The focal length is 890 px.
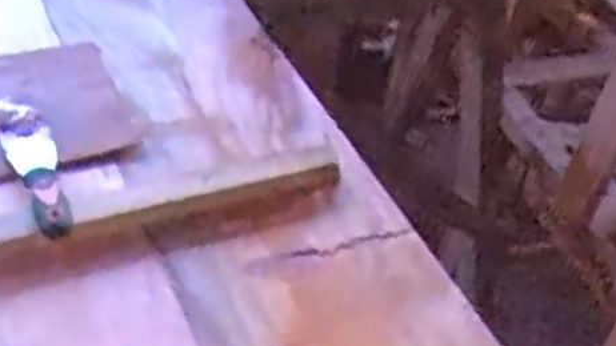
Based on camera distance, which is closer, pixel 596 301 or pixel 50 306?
pixel 50 306

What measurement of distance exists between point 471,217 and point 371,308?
3.198 ft

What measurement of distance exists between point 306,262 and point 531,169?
86.4cm

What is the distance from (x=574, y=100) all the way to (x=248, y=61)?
0.736 meters

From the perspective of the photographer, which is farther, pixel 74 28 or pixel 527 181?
pixel 527 181

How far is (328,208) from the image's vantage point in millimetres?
892

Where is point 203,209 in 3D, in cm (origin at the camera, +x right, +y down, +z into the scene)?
(-10.0, 3.5, 84.7)

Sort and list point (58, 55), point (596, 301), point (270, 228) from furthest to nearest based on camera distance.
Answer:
point (596, 301)
point (58, 55)
point (270, 228)

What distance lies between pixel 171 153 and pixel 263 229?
0.132m

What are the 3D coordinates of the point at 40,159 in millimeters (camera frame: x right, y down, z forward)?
(-261, -14, 865)

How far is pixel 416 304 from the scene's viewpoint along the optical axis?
0.811m

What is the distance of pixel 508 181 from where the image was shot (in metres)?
1.640

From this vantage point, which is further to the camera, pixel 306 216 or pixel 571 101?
pixel 571 101

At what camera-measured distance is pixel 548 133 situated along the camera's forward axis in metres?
1.658

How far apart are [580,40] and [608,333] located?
0.526 m

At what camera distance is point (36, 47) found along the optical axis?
41.82 inches

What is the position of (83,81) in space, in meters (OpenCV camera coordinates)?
(-0.256, -0.104, 1.009)

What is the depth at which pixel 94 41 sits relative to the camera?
106.4 cm

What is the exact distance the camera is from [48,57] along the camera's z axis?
103.8 centimetres

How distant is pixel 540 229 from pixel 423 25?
1.439 ft

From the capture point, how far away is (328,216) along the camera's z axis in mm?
887

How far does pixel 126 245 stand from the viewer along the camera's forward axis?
813mm

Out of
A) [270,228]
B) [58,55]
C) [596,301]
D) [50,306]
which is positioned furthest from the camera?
[596,301]
